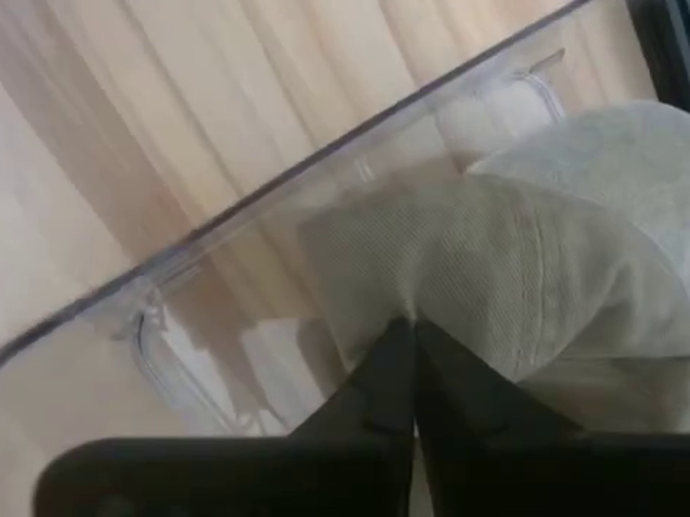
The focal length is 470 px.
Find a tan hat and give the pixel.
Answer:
[590, 244]

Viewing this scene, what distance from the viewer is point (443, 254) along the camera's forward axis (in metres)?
0.131

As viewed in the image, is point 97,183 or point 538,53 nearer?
point 97,183

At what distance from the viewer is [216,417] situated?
0.659ft

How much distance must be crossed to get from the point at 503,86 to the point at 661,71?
101 millimetres

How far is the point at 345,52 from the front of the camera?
0.202 metres

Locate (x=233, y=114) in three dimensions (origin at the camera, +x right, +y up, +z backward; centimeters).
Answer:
(-4.5, 5.9, -19.2)

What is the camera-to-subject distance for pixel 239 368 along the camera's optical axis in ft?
0.662

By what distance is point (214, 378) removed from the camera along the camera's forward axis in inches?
7.85

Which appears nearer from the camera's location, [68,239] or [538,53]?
[68,239]

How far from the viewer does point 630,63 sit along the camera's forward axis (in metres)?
0.245

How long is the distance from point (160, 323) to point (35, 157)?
0.249ft

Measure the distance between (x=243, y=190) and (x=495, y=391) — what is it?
15.0cm

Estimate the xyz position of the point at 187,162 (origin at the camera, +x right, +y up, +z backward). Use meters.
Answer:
(-0.062, 0.038, -0.189)

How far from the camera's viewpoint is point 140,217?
186 mm

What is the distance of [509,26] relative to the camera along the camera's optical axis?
22.3 centimetres

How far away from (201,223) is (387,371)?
0.137 meters

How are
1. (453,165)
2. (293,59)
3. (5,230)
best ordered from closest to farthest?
(5,230) → (293,59) → (453,165)
